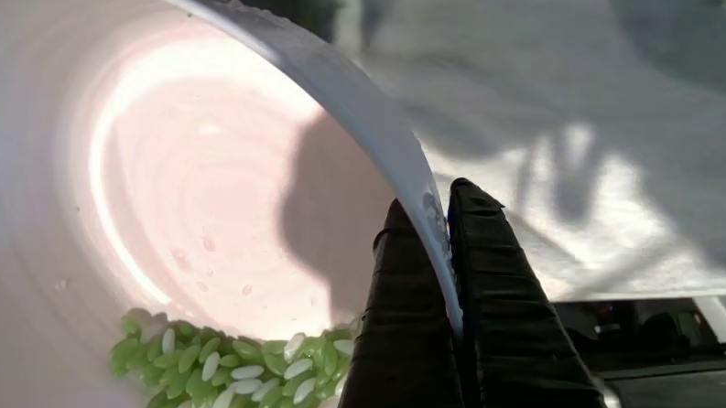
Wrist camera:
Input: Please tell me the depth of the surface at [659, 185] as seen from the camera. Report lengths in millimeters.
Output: 303
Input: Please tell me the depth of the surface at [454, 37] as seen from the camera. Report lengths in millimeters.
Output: 326
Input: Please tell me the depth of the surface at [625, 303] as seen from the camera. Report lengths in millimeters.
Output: 332
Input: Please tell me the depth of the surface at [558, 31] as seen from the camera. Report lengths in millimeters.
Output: 297
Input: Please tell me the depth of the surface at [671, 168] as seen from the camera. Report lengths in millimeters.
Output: 297
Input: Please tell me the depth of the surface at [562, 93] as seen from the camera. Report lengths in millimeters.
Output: 308
